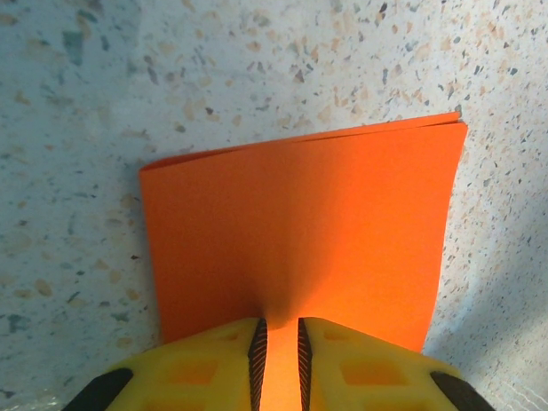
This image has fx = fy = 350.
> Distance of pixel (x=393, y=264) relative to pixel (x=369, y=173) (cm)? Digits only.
3.8
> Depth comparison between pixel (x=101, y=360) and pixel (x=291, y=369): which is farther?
pixel (x=291, y=369)
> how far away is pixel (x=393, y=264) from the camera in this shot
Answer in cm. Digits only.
11.3
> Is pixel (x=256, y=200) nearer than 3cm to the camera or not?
no
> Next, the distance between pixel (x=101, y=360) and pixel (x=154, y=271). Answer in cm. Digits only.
2.2
